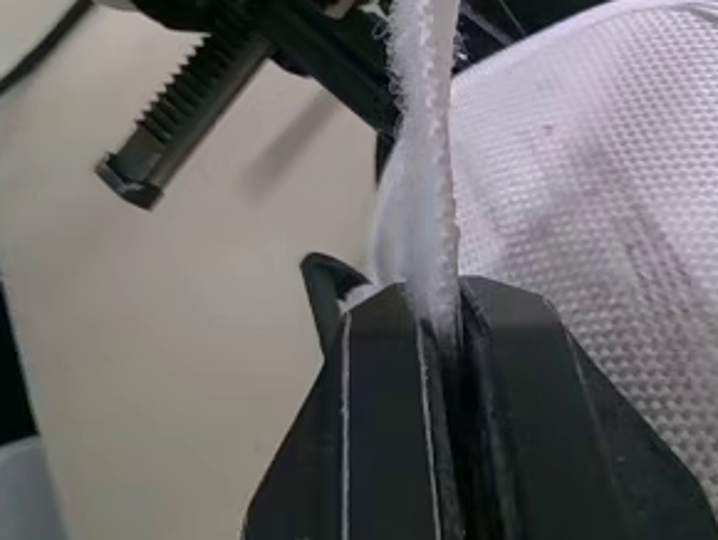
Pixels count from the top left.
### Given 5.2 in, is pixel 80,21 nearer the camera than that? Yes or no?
no

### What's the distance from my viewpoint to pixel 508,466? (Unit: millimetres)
67 mm

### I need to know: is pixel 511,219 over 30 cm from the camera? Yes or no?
no

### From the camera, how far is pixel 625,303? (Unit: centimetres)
10.4 cm

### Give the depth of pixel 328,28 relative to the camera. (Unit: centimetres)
16.9 cm

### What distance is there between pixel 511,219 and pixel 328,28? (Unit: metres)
0.066 m

